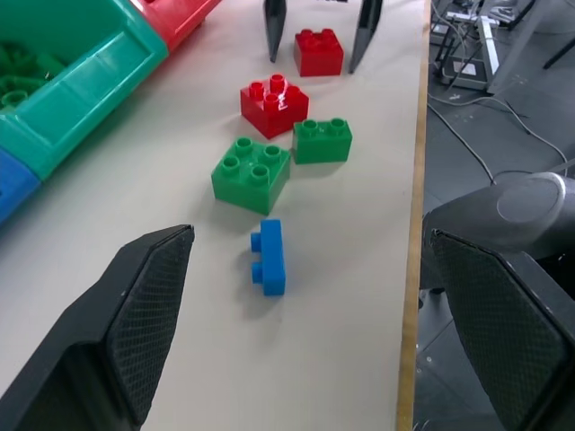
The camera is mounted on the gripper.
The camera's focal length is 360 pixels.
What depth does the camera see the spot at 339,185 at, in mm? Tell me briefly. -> The camera sees the spot at 339,185 at a depth of 203 millimetres.
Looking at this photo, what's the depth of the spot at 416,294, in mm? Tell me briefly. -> The spot at 416,294 is at a depth of 159 millimetres.
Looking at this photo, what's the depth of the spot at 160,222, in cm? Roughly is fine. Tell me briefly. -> Seen from the camera, the spot at 160,222 lies at a depth of 18 centimetres.
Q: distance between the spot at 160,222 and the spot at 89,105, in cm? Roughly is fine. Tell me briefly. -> The estimated distance from the spot at 89,105 to the spot at 160,222 is 7 centimetres.
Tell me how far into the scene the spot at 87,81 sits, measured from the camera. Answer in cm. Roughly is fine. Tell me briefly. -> Relative to the camera, the spot at 87,81 sits at a depth of 19 centimetres.
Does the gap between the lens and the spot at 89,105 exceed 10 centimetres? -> Yep
